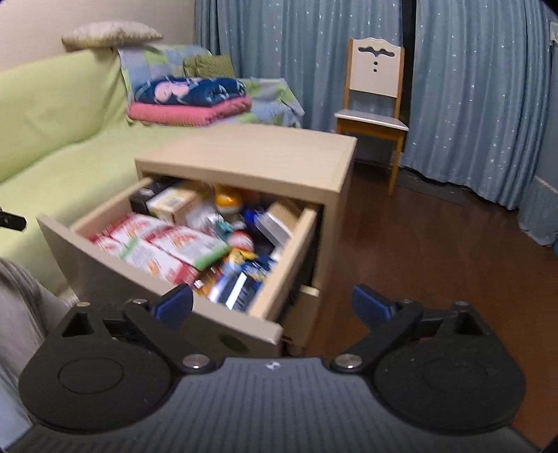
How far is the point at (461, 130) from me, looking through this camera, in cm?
I'd estimate 138.9 centimeters.
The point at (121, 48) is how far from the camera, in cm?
The depth is 96.3 centimeters.
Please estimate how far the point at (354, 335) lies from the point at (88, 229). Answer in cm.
I get 74.0 centimeters.
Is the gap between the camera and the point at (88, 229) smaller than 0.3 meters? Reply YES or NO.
NO
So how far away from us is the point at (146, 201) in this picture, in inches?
Roughly 17.4 inches from the viewpoint.
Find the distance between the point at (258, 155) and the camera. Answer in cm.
I'd estimate 48.3 centimeters.
